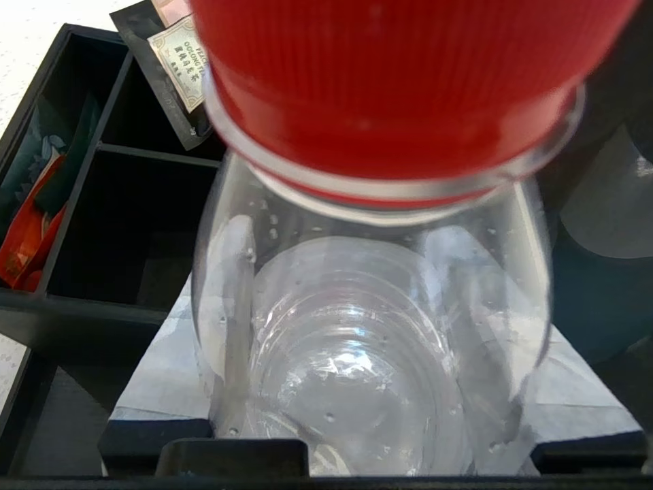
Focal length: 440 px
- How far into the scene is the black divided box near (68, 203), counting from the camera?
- roughly 19.0 centimeters
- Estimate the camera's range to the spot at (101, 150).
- roughly 20.9 centimeters
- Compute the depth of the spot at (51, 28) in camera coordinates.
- roughly 43.6 centimeters
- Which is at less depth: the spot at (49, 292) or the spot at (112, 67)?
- the spot at (49, 292)
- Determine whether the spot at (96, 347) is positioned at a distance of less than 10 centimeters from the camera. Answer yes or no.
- no
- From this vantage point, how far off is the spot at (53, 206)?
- roughly 20.1 centimeters
